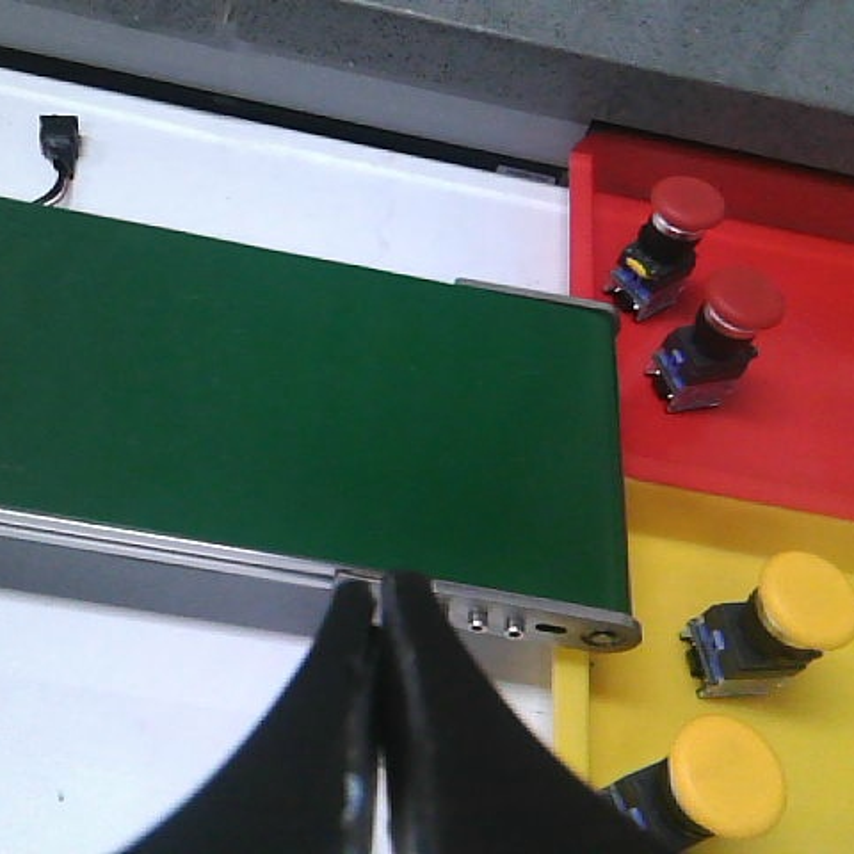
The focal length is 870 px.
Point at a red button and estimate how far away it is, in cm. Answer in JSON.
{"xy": [689, 203], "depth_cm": 44.5}
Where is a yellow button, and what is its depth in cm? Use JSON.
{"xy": [728, 787], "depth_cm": 28.0}
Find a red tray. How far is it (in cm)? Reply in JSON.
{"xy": [835, 427], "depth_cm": 46.9}
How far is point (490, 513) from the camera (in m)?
0.335
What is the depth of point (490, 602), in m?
0.314
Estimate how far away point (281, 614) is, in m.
0.351
